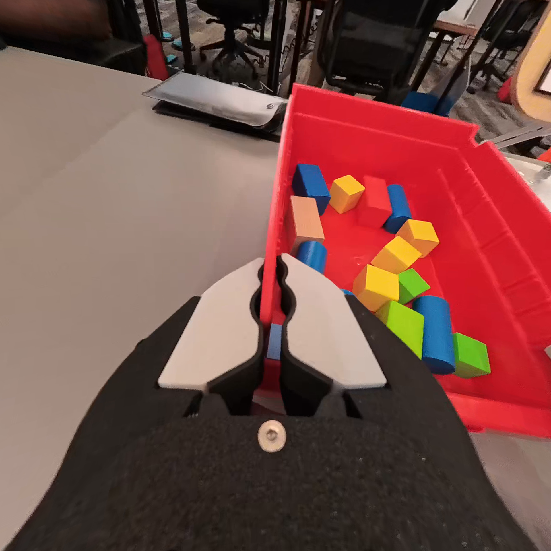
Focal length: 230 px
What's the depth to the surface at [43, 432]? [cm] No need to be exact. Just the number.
14
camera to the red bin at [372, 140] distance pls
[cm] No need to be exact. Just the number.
28
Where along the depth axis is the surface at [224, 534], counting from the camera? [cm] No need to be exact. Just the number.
4
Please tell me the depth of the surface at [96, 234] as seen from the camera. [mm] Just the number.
230
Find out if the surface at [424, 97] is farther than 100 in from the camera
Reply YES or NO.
NO
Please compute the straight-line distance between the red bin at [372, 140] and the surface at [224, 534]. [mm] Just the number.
338
